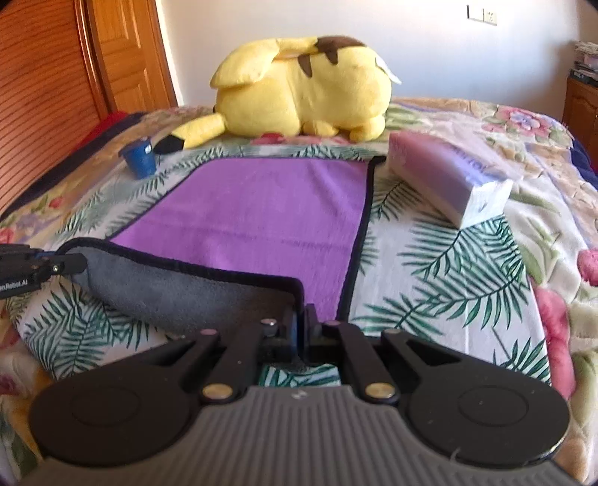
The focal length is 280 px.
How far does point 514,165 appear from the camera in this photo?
0.380 m

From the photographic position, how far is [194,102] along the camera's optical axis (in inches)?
62.09

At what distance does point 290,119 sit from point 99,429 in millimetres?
540

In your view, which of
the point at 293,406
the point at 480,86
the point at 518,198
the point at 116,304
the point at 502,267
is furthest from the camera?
the point at 480,86

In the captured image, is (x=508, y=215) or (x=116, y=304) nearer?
(x=116, y=304)

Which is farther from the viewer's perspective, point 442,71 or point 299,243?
point 442,71

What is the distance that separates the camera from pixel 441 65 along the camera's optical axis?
1030mm

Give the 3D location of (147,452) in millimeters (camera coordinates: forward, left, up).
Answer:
(33, 27, -37)

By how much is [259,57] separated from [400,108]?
0.364 meters

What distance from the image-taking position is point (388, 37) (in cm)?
103.1

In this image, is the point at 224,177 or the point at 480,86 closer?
the point at 224,177

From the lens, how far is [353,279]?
0.217 meters

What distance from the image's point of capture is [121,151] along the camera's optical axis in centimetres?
39.3

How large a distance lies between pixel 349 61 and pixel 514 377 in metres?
0.522

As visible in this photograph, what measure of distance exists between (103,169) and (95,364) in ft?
1.714

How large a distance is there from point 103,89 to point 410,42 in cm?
134.0

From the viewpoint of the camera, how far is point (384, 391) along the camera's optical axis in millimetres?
54

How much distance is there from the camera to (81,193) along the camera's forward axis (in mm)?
449

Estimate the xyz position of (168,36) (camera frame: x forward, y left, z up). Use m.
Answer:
(1.244, 0.851, 1.350)

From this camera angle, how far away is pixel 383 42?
1056 millimetres

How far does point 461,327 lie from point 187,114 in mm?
887

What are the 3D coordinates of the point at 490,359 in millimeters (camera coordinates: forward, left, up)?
(150, -135, -81)

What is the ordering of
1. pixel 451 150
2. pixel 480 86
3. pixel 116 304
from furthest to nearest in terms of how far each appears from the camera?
pixel 480 86, pixel 451 150, pixel 116 304
